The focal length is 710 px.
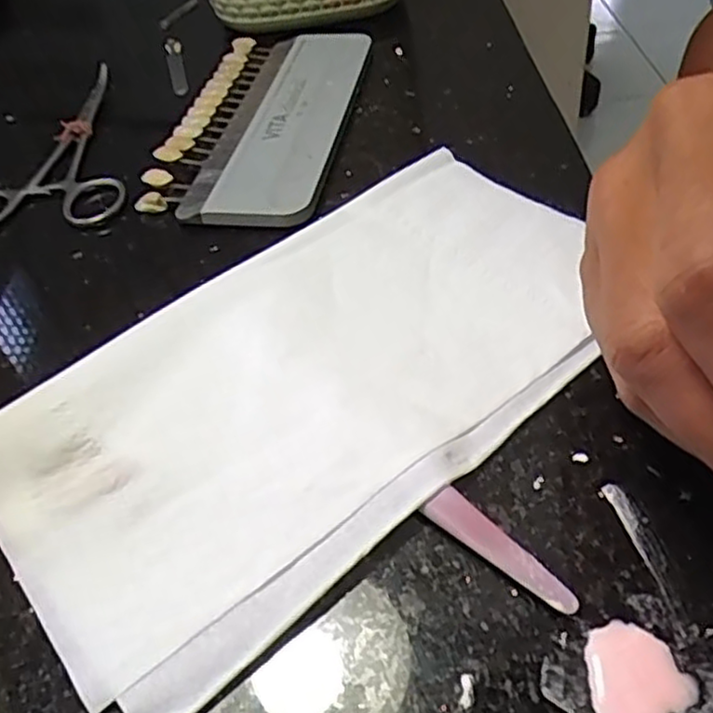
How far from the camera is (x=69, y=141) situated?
311 millimetres

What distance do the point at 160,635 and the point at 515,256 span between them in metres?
0.147

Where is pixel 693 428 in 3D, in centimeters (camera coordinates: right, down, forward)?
(6.0, 1.3, 12.7)

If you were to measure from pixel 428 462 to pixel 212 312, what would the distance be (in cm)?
8.4

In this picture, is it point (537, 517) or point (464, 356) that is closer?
point (537, 517)

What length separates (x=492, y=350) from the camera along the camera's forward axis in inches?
7.70

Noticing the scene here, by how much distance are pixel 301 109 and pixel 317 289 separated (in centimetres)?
11.3

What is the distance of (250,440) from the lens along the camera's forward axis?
0.596ft

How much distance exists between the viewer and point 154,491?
0.171 m

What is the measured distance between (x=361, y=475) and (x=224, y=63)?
0.233 m

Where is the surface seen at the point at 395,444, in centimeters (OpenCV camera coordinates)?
(0.9, 2.2, 17.3)

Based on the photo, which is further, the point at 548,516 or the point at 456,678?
the point at 548,516

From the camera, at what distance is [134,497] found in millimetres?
170

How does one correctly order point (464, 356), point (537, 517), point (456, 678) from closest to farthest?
1. point (456, 678)
2. point (537, 517)
3. point (464, 356)

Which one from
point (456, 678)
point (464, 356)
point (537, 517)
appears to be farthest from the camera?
point (464, 356)

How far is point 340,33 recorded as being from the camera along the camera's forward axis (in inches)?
13.77

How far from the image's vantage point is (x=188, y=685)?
0.140 metres

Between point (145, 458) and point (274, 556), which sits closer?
point (274, 556)

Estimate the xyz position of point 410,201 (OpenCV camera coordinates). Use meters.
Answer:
(0.019, -0.054, 0.246)

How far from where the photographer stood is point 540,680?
13.6 centimetres

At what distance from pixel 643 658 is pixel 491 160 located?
18.3 centimetres

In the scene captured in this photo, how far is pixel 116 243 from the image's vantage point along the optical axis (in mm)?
255
